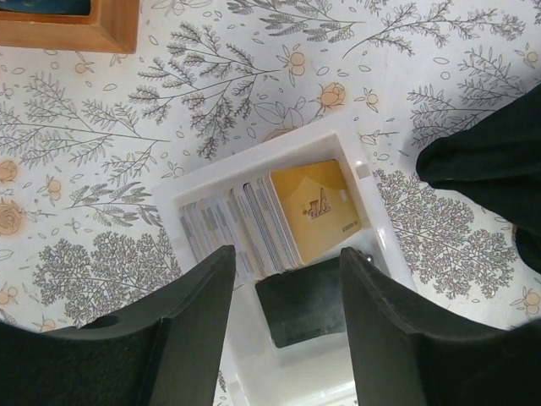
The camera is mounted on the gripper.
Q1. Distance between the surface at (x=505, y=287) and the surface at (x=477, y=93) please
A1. 14.4 cm

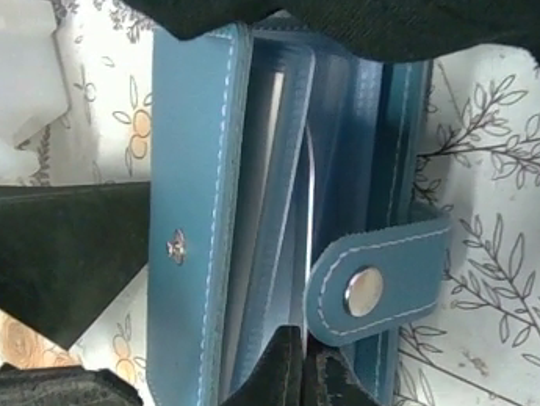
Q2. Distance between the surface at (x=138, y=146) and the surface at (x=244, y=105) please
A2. 10.1 cm

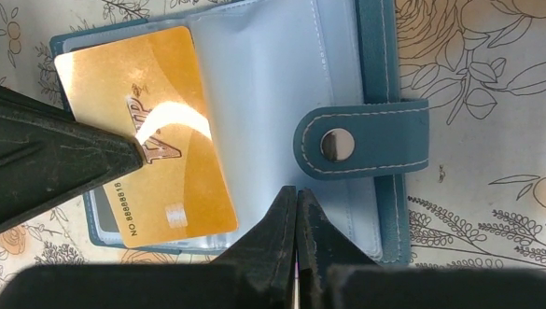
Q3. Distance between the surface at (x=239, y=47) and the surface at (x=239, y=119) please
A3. 2.7 cm

